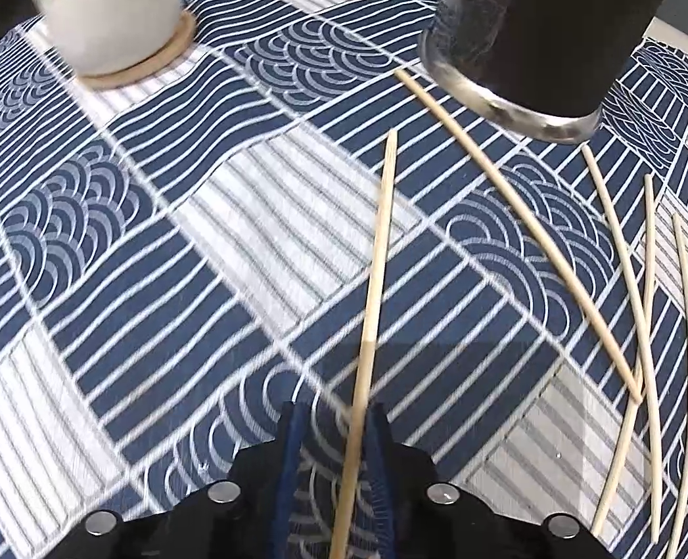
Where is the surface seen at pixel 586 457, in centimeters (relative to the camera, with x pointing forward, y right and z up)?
(12.3, 9.4, -6.5)

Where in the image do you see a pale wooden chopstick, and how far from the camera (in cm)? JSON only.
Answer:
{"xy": [375, 284], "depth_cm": 14.6}

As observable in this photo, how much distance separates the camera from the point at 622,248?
0.512 ft

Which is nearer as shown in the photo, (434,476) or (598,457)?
(434,476)

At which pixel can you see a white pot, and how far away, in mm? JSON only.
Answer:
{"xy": [114, 2], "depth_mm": 141}

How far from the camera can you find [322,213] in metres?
0.157

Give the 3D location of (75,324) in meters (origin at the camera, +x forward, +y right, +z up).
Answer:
(0.133, -0.105, -0.015)

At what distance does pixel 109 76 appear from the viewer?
18.1 centimetres

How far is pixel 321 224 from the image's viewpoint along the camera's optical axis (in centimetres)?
15.5

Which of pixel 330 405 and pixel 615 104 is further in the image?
pixel 615 104

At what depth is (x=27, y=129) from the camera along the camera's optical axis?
178 millimetres

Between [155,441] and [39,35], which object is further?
[39,35]

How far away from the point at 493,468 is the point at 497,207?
0.106m

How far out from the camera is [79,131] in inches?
6.89

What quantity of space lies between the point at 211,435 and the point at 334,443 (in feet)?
0.134

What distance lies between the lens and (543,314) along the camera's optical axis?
0.146 metres

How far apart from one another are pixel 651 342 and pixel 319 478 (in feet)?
0.510

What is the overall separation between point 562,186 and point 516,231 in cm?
4.4

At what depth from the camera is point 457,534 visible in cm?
6.3
